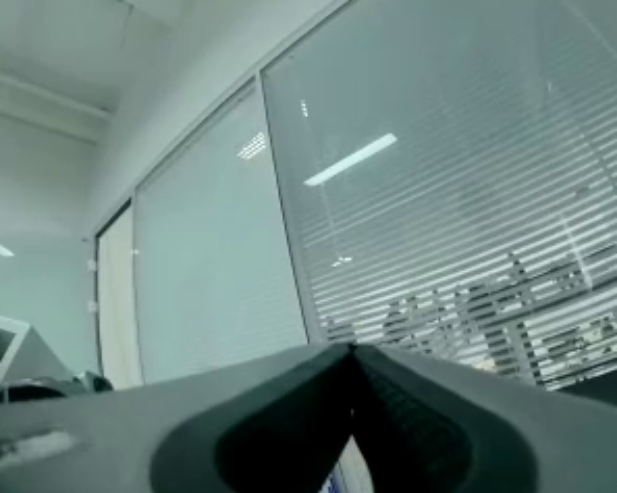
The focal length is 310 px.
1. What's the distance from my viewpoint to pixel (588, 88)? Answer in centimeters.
47.6 cm
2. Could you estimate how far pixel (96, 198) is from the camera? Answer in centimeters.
222.1 cm
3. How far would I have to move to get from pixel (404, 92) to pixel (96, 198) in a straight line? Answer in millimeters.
2392 mm
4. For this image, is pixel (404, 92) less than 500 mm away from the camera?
No
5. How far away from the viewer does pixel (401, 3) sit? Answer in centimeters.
78.5 cm
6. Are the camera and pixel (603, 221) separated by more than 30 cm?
Yes
